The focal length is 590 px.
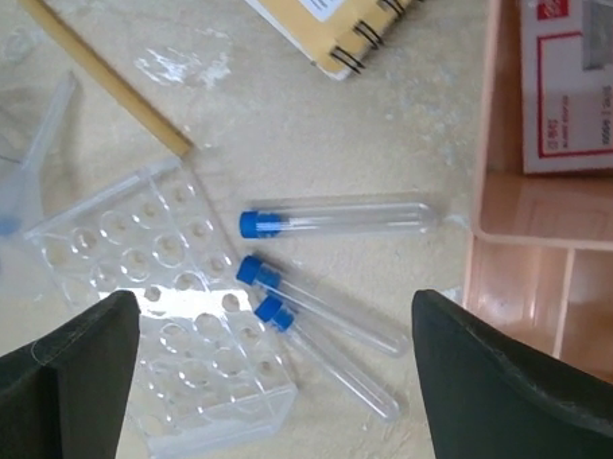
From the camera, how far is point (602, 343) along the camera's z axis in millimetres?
237

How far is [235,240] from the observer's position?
0.909 feet

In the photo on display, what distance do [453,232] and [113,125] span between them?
0.539 ft

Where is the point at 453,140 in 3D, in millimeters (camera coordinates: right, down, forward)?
(59, -36, 240)

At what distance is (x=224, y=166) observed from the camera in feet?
0.879

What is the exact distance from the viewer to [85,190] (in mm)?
291

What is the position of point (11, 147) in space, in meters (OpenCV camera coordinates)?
(-0.152, -0.042, 0.295)

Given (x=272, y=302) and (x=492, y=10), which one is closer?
(x=492, y=10)

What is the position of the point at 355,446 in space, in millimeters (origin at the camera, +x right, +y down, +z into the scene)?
(24, 110, 295)

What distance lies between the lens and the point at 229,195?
0.891ft

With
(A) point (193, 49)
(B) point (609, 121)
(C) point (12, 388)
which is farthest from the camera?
(A) point (193, 49)

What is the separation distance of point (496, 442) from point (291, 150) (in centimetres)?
18.2

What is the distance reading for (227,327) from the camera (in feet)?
0.955

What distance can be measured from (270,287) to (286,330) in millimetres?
23

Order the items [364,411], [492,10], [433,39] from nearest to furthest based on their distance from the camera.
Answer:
[492,10]
[433,39]
[364,411]

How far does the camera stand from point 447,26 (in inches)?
8.96

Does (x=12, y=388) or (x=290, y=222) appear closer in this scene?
(x=12, y=388)

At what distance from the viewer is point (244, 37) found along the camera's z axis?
0.816 ft

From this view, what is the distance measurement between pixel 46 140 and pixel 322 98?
143 millimetres

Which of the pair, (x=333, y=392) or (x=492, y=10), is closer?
(x=492, y=10)

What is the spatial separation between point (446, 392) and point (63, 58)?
239 mm

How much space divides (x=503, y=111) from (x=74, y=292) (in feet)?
0.761

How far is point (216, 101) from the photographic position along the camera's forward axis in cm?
26.0
